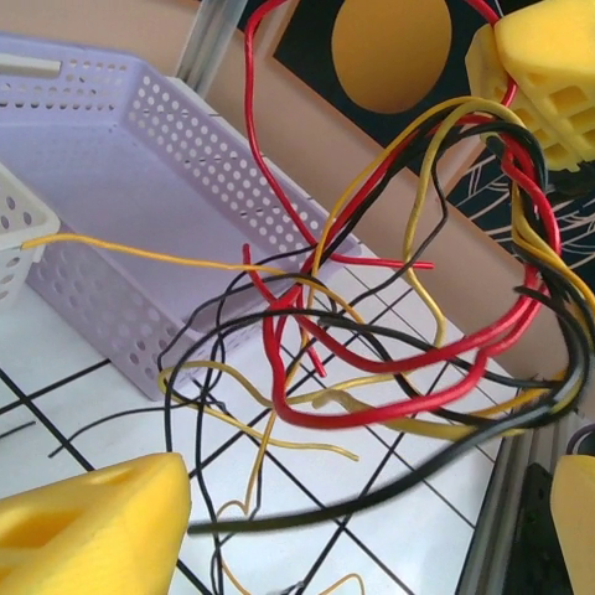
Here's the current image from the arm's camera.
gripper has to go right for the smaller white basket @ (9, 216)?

No

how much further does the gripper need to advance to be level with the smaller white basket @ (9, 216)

0.224 m

